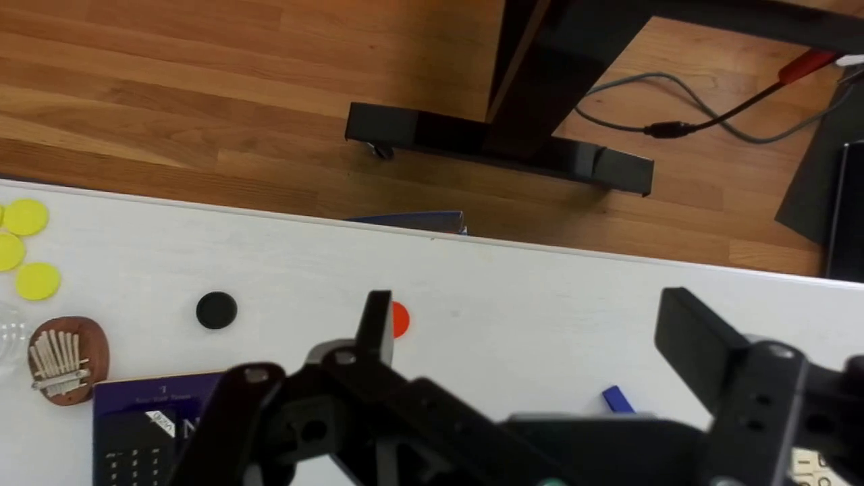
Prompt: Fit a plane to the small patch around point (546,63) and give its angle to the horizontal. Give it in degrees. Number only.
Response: 87

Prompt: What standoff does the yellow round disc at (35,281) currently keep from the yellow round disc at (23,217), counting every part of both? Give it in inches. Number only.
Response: 1

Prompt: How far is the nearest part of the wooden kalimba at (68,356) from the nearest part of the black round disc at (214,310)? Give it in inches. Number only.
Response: 3

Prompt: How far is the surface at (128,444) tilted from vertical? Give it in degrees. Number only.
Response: 88

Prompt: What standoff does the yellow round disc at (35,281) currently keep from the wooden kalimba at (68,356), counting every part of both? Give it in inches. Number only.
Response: 1

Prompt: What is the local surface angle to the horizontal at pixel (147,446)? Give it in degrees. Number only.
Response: 5

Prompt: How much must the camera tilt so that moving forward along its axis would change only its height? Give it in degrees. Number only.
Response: 10

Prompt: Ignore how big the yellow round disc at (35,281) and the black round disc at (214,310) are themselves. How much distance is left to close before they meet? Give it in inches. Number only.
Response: 5

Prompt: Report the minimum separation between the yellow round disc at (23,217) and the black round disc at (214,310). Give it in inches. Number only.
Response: 6

